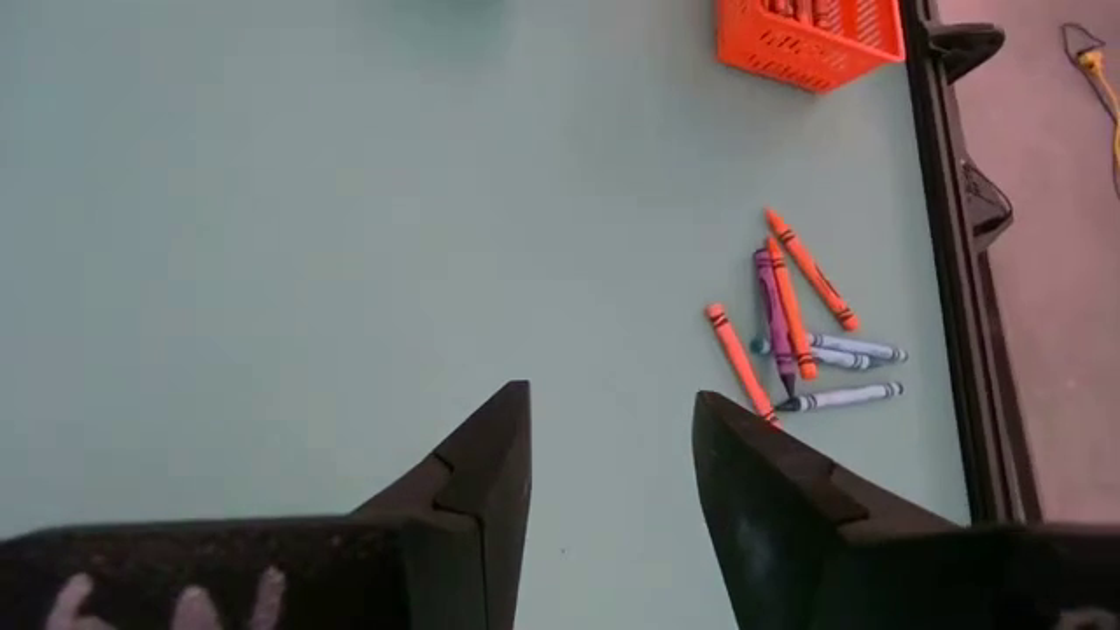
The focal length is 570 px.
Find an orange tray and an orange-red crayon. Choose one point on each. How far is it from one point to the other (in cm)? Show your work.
Orange tray: pixel (807, 42), depth ≈ 35.8 cm
Orange-red crayon: pixel (779, 228), depth ≈ 35.7 cm
Gap in the image plane ≈ 12.1 cm
Depth gap = 35.8 - 35.7 = 0.1 cm
Total distance = √(gap in the image plane² + depth gap²) = √(12.1² + 0.1²) = 12.1 cm
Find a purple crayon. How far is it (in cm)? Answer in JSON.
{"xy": [763, 265], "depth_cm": 34.3}
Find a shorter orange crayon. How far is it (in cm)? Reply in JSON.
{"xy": [718, 315], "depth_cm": 32.5}
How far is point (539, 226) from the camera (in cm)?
30.7
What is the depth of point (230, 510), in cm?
22.5
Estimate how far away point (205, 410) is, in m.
0.232
